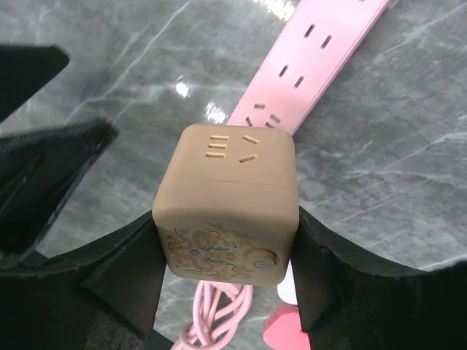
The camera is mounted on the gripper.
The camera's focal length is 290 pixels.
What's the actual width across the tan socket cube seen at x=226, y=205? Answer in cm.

Approx. 5.4 centimetres.

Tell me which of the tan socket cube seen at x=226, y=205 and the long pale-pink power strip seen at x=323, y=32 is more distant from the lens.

The long pale-pink power strip.

